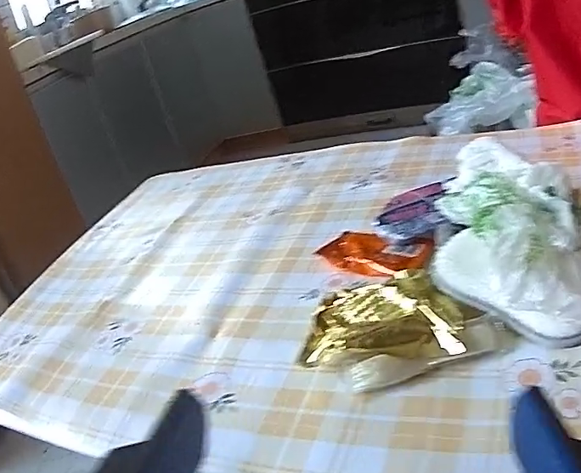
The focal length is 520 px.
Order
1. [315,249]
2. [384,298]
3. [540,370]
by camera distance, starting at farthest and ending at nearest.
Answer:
1. [315,249]
2. [384,298]
3. [540,370]

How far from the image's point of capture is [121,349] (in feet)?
1.76

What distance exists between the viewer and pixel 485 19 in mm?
1811

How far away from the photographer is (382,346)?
387mm

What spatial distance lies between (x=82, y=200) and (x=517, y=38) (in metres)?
1.47

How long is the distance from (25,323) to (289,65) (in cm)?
184.6

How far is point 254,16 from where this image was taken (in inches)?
85.35

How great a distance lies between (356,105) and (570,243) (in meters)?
2.01

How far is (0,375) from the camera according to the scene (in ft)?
1.87

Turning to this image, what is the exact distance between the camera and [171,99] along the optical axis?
216.5cm

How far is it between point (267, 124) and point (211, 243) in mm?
1836

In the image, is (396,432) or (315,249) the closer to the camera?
(396,432)

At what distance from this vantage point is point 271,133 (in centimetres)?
246.6

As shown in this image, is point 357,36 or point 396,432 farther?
point 357,36

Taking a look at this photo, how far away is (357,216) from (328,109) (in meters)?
1.78

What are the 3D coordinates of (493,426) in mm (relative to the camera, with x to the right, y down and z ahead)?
(135, 128, 317)

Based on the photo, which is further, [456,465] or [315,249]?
[315,249]

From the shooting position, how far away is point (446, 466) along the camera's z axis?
0.30 meters

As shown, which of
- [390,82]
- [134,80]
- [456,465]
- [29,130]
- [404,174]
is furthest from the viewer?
[390,82]

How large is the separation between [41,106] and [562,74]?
1493mm

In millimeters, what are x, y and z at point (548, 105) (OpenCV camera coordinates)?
(384, -205, 707)

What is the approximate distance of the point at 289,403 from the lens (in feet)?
1.31

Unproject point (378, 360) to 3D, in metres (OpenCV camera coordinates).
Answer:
(0.065, 0.092, 0.380)
